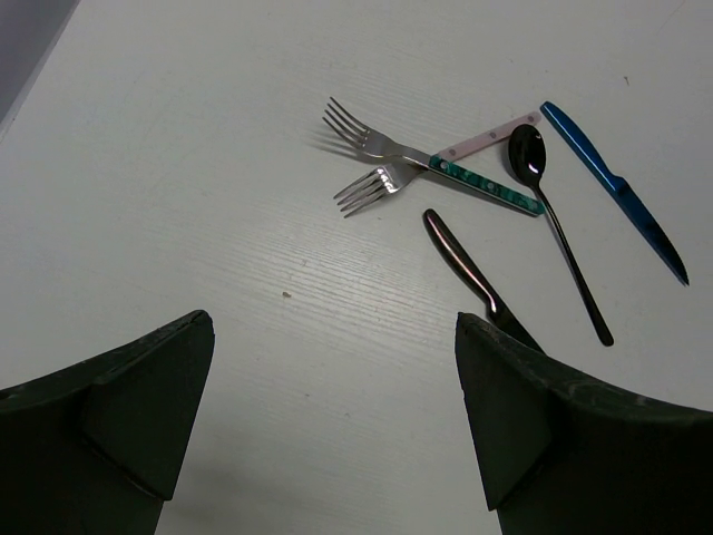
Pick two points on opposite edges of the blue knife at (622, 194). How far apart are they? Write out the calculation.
True span ≈ 20.6 cm
Edge pixels: (546, 101), (686, 271)
Apparent span = √((686 − 546)² + (271 − 101)²) = 220 px
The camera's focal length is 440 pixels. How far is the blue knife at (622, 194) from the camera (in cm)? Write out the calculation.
Distance from the camera = focal length × true span ÷ apparent span = 440 × 20.6 ÷ 220 = 41.2 cm
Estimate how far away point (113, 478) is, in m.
0.088
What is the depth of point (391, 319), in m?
0.357
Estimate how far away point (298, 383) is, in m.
0.337
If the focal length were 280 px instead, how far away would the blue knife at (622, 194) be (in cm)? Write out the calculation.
Distance from the camera = focal length × true span ÷ apparent span = 280 × 20.6 ÷ 220 = 26.2 cm
